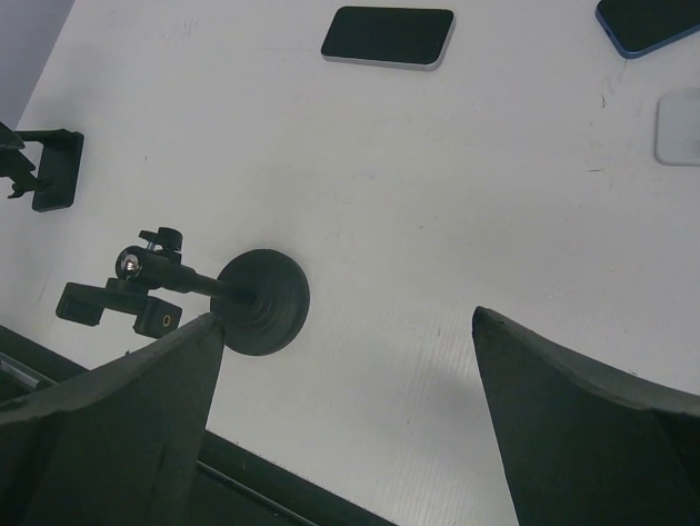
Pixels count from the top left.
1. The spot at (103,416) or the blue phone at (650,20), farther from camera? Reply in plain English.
It would be the blue phone at (650,20).
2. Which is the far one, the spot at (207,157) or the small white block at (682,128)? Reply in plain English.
The spot at (207,157) is deeper.
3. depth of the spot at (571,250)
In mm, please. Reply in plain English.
That's 369 millimetres.
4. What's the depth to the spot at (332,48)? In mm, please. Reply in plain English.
It's roughly 504 millimetres from the lens.
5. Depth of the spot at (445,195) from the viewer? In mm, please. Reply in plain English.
About 420 millimetres.
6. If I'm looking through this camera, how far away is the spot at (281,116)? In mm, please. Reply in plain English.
Looks like 512 millimetres.
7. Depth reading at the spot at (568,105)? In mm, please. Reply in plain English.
Approximately 402 millimetres.
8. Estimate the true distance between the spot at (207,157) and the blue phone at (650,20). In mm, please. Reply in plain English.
Looks like 478 millimetres.
